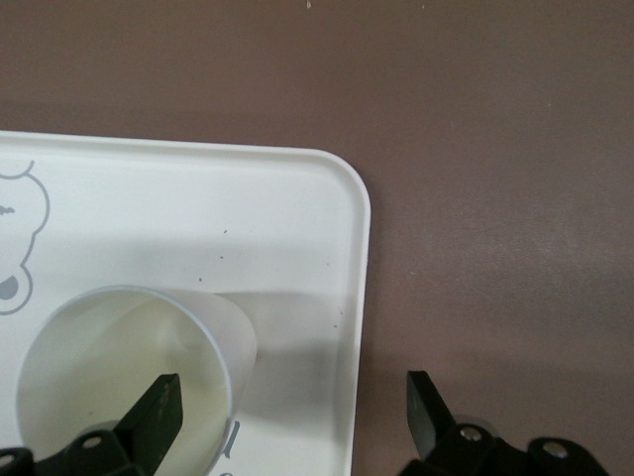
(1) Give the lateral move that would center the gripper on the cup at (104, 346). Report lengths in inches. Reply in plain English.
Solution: Compared with the fingertips, the cup at (104, 346) sits off to the side by 3 in to the left.
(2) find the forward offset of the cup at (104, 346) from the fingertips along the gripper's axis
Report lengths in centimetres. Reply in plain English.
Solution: Depth-wise, along the approach, the cup at (104, 346) lies in front of the fingers by 1 cm.
